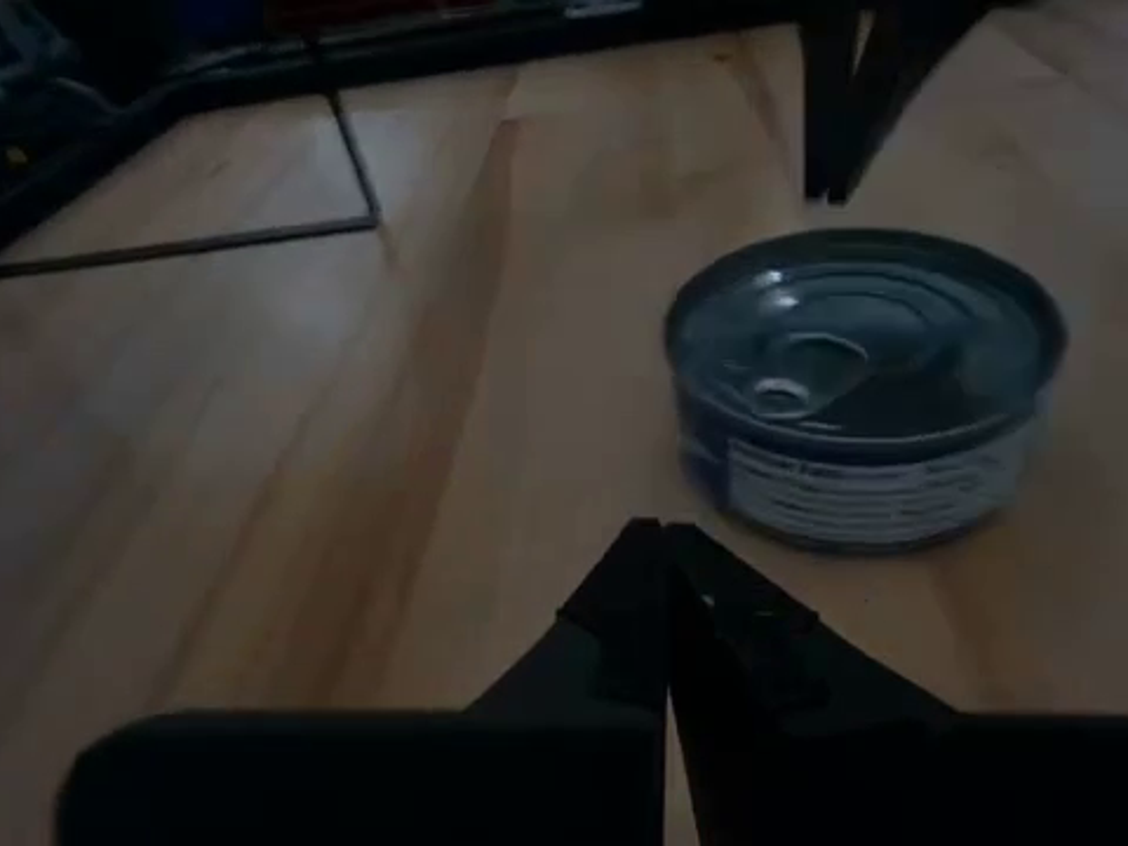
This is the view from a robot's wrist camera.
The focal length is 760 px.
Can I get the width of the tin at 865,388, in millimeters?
72 millimeters

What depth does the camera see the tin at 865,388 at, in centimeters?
15.4 centimeters

